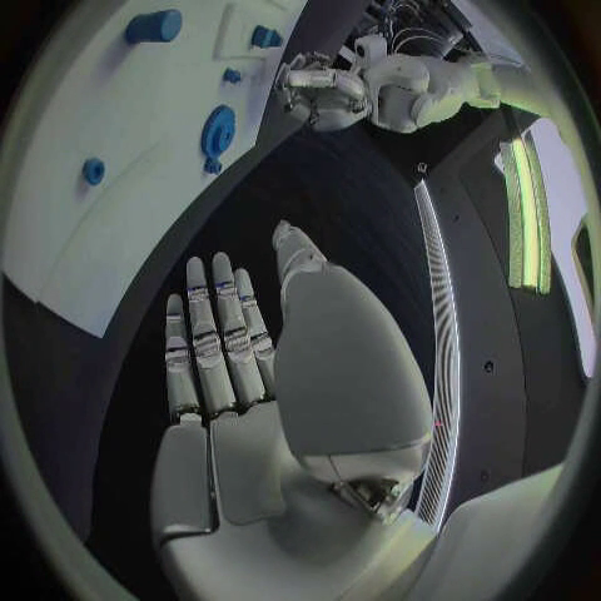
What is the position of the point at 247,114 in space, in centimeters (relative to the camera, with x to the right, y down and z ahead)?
(-8.1, -24.4, 20.8)

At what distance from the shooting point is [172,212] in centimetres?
17.7

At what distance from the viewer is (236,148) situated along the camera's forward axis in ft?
0.81

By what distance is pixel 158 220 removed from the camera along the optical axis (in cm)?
15.8

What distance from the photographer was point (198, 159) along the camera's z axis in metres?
0.17

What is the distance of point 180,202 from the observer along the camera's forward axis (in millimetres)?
186

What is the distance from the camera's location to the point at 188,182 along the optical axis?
0.18 m

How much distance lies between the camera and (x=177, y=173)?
150 mm

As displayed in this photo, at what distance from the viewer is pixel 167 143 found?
11.0 centimetres

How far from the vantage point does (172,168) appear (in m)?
0.14
